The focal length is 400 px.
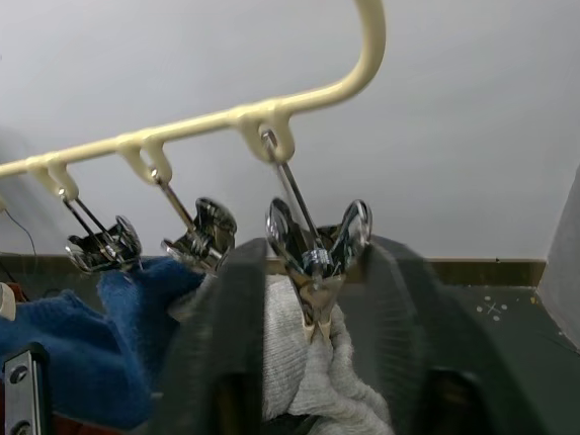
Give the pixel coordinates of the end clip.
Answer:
(317, 243)

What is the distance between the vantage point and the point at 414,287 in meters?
0.077

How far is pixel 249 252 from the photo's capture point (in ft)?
0.305

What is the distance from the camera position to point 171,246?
0.494ft

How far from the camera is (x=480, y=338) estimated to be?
6.9 cm

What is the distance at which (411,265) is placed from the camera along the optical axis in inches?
3.35

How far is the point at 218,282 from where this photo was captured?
0.081 m

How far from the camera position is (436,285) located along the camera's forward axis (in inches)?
3.14
